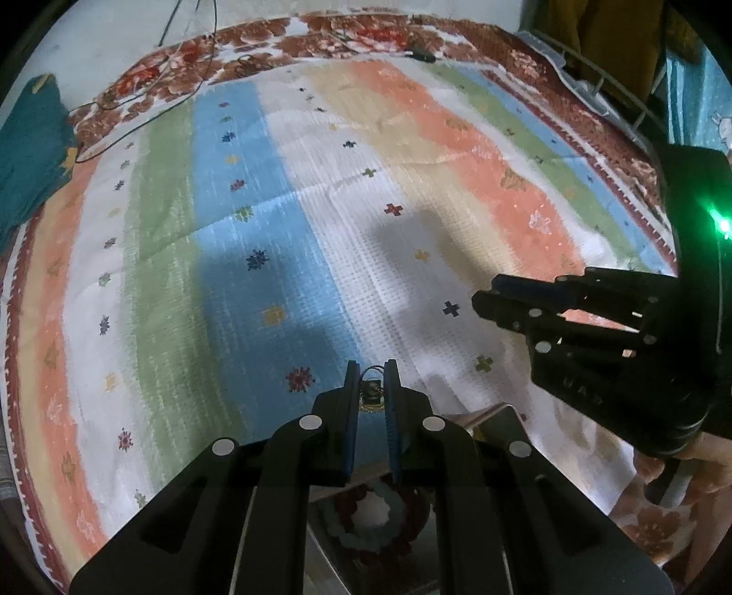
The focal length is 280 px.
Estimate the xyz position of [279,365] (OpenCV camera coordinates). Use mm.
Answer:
(-72, 49, 209)

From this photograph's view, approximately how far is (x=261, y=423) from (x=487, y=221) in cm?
30.1

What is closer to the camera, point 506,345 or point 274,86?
point 506,345

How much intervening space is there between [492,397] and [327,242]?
0.653ft

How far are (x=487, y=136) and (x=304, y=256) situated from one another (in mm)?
364

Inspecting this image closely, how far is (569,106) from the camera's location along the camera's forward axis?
55.8cm

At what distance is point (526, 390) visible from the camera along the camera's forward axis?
0.210 meters

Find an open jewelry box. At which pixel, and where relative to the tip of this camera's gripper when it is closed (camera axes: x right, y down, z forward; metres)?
(497,419), offset (0.080, 0.039, 0.023)

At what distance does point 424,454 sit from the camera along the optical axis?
70 mm

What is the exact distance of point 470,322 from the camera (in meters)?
0.237

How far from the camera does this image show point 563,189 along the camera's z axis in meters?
0.354

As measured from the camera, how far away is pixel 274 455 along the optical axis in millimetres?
65

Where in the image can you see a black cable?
(158, 116)

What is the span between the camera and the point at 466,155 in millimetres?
334

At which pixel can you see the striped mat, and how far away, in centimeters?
(320, 229), 25.9 centimeters

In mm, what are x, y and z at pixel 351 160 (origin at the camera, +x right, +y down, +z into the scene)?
(-23, -167, 301)

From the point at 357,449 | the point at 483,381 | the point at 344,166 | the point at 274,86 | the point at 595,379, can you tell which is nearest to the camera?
the point at 595,379

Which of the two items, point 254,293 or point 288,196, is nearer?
point 254,293

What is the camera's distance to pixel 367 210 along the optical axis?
0.272 m

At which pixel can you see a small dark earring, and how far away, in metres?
[370,392], 0.116 metres

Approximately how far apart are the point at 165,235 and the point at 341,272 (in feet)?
0.678
